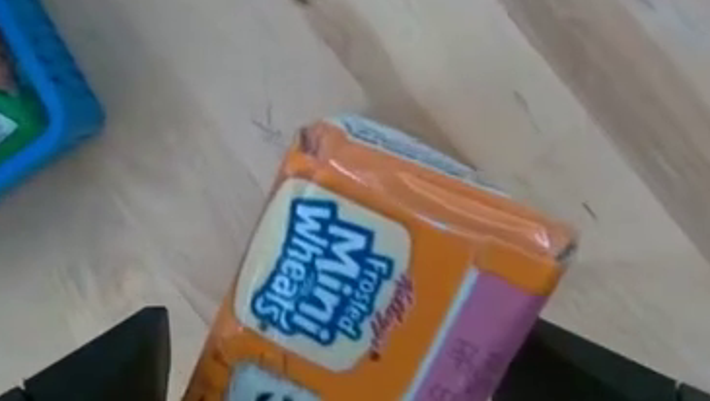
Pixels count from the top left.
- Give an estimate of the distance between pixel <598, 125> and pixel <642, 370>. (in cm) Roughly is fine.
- 12 cm
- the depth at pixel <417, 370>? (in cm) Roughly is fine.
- 8 cm
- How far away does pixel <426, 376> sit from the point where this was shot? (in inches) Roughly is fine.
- 3 in
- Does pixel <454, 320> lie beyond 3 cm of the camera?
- yes
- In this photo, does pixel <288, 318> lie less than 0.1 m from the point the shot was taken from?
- yes
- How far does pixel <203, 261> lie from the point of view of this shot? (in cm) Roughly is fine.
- 21 cm
